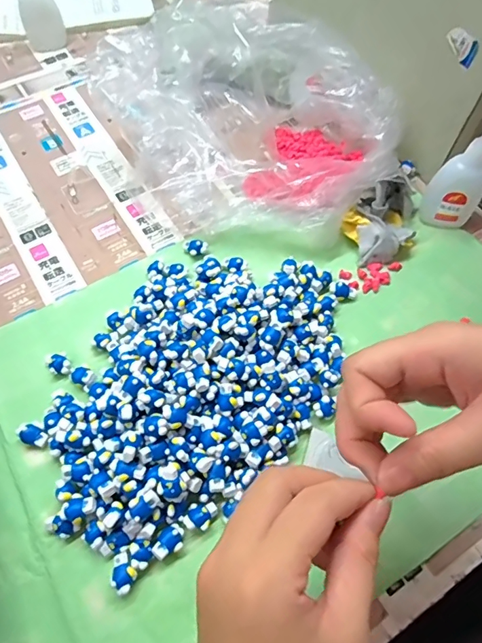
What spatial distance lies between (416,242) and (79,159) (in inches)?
13.30

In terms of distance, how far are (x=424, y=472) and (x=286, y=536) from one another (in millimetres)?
70

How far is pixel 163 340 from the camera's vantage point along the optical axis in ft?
1.06

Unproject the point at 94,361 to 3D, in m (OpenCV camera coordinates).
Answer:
(-0.113, 0.031, 0.343)

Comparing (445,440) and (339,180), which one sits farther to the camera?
(339,180)

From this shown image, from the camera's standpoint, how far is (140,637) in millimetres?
262

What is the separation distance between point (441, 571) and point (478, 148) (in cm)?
31.1

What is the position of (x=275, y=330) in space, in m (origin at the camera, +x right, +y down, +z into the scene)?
(0.025, 0.007, 0.326)

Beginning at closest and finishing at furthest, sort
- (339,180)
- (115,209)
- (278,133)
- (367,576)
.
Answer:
(367,576) → (339,180) → (115,209) → (278,133)

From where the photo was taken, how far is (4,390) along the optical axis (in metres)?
0.33

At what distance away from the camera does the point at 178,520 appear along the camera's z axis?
283 mm

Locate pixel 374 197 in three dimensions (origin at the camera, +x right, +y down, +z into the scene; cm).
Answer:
(11.9, -11.0, 40.6)

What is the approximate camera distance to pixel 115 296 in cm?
37.1

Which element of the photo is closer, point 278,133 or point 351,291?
point 351,291

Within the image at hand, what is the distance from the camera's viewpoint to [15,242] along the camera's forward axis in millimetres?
400

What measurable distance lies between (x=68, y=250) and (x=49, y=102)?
21.2 cm

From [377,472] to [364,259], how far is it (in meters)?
0.23

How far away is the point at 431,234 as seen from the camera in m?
0.41

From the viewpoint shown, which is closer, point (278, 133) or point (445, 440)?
point (445, 440)

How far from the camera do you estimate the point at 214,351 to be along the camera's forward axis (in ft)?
1.02

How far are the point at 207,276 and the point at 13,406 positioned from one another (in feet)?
0.57

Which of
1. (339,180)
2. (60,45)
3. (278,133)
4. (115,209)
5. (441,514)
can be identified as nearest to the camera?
(441,514)

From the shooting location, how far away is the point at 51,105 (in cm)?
49.4
